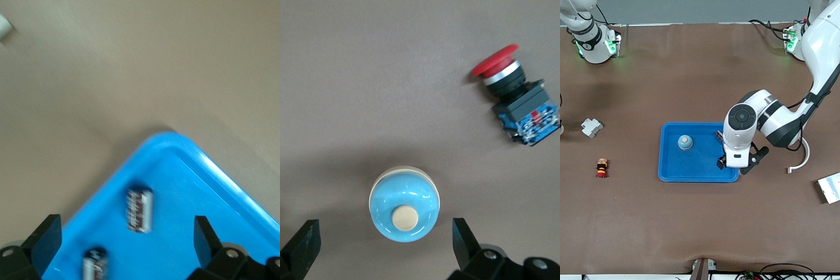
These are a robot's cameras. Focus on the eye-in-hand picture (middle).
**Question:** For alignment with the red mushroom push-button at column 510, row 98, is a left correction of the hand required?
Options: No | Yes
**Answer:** No

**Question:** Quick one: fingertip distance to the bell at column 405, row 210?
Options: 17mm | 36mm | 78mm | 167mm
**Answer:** 17mm

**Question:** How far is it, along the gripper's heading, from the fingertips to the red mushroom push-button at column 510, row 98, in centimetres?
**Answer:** 2.7cm

